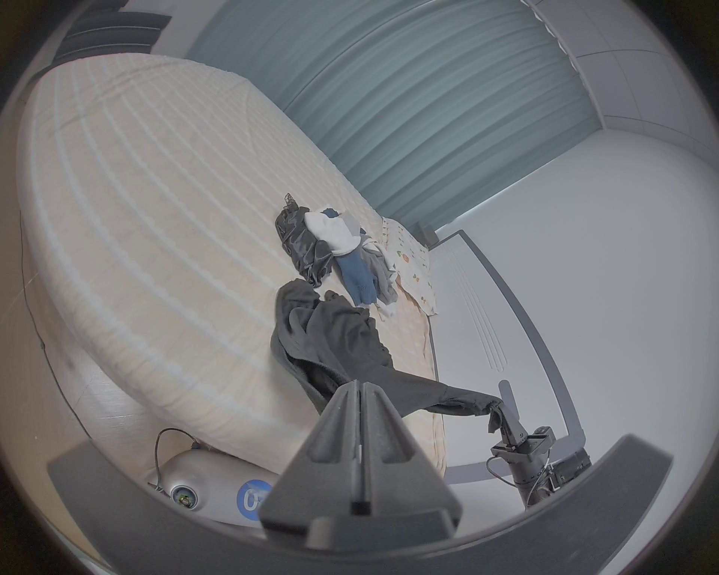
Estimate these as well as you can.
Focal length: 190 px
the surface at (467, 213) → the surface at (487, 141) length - 0.655m
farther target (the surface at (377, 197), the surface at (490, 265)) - the surface at (377, 197)
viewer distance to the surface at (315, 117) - 1.269m
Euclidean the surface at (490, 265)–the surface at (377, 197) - 1.126m
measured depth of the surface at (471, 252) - 1.106m
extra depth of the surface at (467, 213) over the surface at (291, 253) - 1.081m
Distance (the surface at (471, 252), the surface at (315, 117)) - 1.607m
